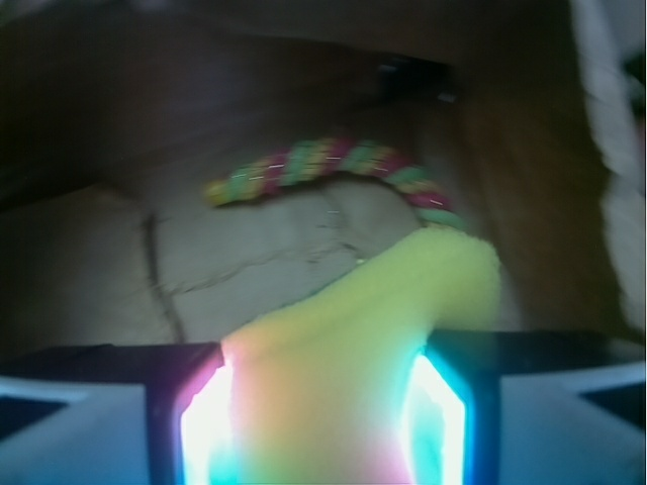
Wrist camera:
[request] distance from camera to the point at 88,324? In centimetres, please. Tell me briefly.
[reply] The camera is 15.1 centimeters from the point at 88,324.
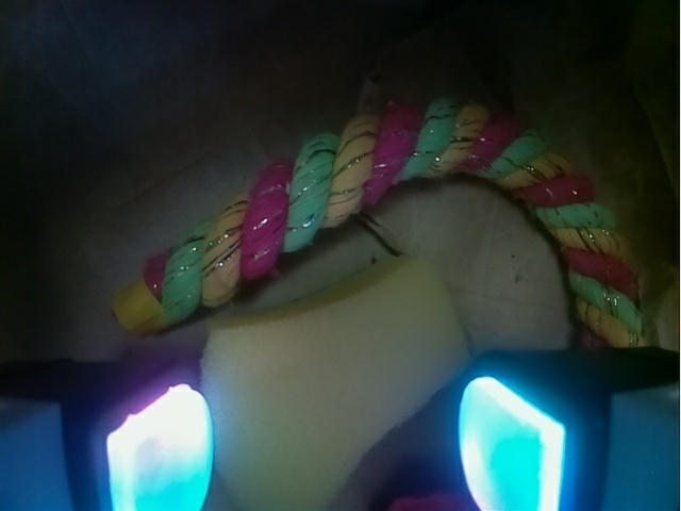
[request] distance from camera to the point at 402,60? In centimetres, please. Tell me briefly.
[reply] The camera is 9.1 centimeters from the point at 402,60.
